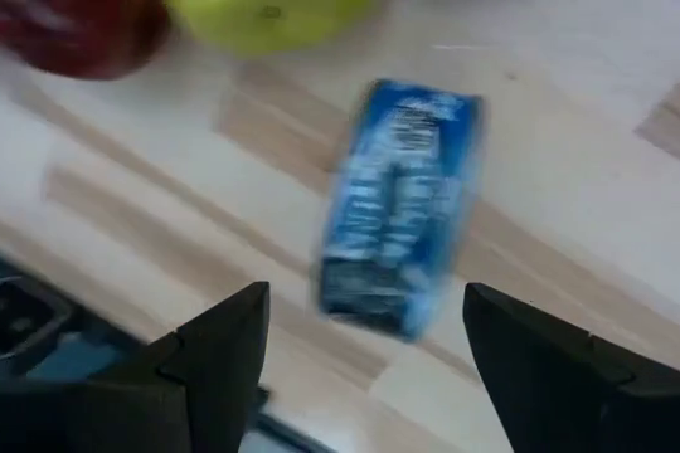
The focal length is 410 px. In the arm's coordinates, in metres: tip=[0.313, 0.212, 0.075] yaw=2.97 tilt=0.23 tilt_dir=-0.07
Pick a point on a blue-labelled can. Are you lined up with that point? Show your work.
Blue-labelled can: pixel (398, 212)
Spot straight below the gripper: (368, 296)
Error right in the picture ≈ 0.006 m
Error up in the picture ≈ 0.023 m
Picture right, in the arm's axes = (cos(yaw), sin(yaw)) = (cos(2.97), sin(2.97)) = (-0.985, 0.171)
Picture up, in the arm's axes = (-sin(yaw), cos(yaw)) = (-0.171, -0.985)
Move = error right × picture right + error up × picture up = 0.006 × (-0.985, 0.171) + 0.023 × (-0.171, -0.985) = (-0.010, -0.022) m
Target = tip + move = (0.313, 0.212) + (-0.010, -0.022) = (0.303, 0.190) m
Distance to move = √((-0.010)² + (-0.022)²) = 0.024 m
Lined up (within 0.02 m)? 0.024 ≥ 0.02, so no
